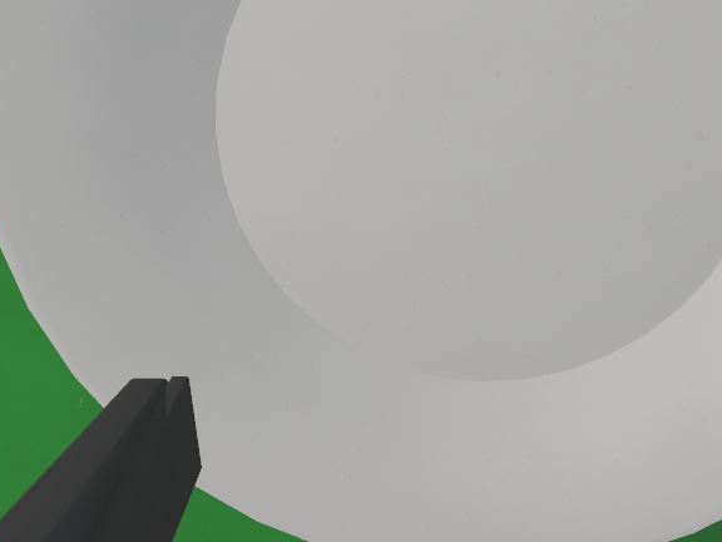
Input: Would you say the end effector should go up or down, in its camera view, to point directly at the surface at [89, 87]?
Output: up
Input: Please say distance from gripper finger tip until the plate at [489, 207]. Answer in millimeters. Digits only.
Output: 109
Input: On which side, left or right, of the fingers is the surface at [89, 87]?
Output: left
Input: Estimate how much forward motion is left before the fingertips draw even with the surface at [89, 87]. Answer in millimeters. Digits only.
Output: 101
